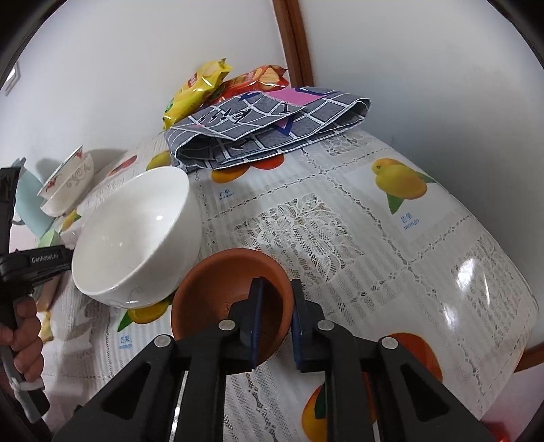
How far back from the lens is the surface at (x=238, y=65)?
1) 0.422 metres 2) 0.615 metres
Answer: 1
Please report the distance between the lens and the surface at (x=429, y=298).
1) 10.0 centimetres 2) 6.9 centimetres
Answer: 1
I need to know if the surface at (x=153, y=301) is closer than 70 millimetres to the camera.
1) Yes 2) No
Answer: 2
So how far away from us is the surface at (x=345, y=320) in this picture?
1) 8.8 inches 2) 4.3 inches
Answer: 2
